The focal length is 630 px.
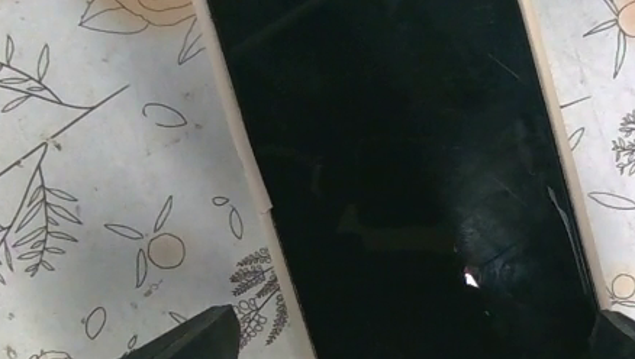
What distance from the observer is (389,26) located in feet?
0.484

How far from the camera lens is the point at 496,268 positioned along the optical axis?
147 mm

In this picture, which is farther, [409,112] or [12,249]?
[12,249]

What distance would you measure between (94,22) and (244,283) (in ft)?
0.238

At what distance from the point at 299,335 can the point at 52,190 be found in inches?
2.77

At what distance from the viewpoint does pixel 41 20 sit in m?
0.167

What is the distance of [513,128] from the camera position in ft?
0.472

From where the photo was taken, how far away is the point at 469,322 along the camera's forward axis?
0.148 metres

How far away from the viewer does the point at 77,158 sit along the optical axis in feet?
0.546

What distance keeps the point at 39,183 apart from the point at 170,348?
0.227ft

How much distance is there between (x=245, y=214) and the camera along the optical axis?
0.531ft

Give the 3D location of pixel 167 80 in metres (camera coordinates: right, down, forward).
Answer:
(-0.036, -0.024, 0.164)

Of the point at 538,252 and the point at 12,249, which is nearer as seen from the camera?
the point at 538,252

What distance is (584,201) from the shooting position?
0.153m

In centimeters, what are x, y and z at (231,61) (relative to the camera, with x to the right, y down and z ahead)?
(-1.9, -2.7, 15.1)

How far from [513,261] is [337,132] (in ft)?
0.174

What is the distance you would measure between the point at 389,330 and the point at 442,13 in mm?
76

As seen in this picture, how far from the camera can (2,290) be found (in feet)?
0.551

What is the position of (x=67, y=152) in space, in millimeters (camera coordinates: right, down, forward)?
(-60, -6, 167)

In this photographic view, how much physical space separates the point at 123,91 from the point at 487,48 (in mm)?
89

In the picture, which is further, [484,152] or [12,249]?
[12,249]
